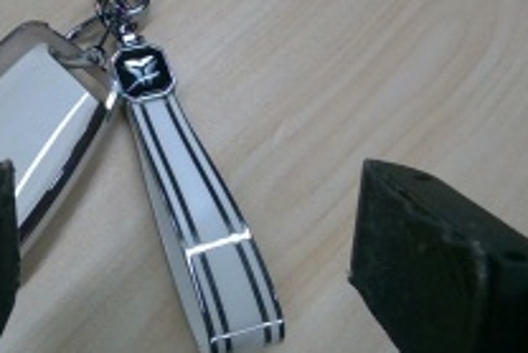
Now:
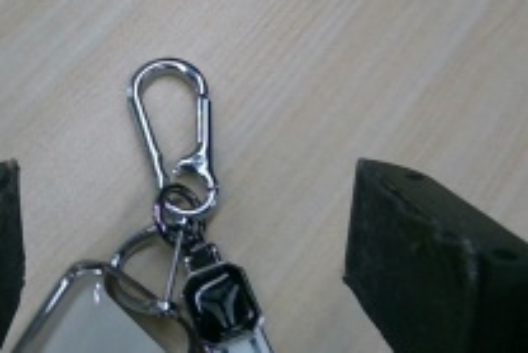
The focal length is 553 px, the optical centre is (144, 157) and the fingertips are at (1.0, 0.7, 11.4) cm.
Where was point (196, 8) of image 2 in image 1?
out of view
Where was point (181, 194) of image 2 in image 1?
[118, 1]
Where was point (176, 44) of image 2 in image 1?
out of view
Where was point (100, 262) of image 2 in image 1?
[46, 23]
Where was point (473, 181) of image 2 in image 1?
[358, 24]
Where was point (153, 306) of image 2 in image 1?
[85, 57]
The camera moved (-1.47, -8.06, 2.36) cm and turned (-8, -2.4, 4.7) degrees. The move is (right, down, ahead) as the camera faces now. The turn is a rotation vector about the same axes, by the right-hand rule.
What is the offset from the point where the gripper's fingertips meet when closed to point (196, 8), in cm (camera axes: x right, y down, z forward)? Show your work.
Match in image 1: out of view, so can't triangulate
Depth by eye ~ 16.1 cm
Right of the camera = (x - centre x) * depth / focal length = (196 - 144) * 16.1 / 553 = 1.5 cm
Down from the camera = (y - centre y) * depth / focal length = (8 - 157) * 16.1 / 553 = -4.3 cm
Offset = (right, down, depth) - fingertips = (1.5, -4.3, 16.1) - (1.0, 0.7, 11.4) = (0.5, -5.0, 4.7) cm
Would the fingertips close on that exact spot? no
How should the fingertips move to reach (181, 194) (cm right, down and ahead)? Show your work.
Match in image 1: (118, 1)
Lens distortion: small
With the camera's turn undone = (118, 1) rotated by (8, 2.4, -4.7) degrees = (124, -84)
Parallax in y = -84 - 194 = -278 px
Pixels from centre = -84 - 157 = -241 px
Depth = (focal length * move down - pixels from centre * move ahead) / parallax = (553 * (-8.06) - (-241) * 2.36) / (-278) = (-4457.18 - (-568.76)) / (-278) = -3888.42 / (-278) = 14.0 cm
Right of the camera = (x - centre x) * depth / focal length = (181 - 144) * 14.0 / 553 = 0.9 cm
Down from the camera = (y - centre y) * depth / focal length = (194 - 157) * 14.0 / 553 = 0.9 cm
Offset = (right, down, depth) - fingertips = (0.9, 0.9, 14.0) - (1.0, 0.7, 11.4) = (-0.1, 0.2, 2.6) cm
Would the fingertips close on that exact spot? no
